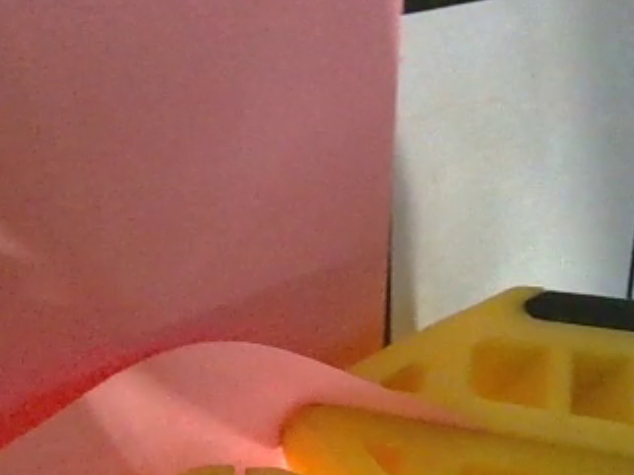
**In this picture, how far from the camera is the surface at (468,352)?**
About 11.7 cm.

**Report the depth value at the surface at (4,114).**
About 7.6 cm.

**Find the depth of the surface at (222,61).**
About 9.5 cm.

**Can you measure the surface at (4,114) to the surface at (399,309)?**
About 8.0 cm.

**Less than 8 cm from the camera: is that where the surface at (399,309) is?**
No.

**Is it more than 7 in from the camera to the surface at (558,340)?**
No.

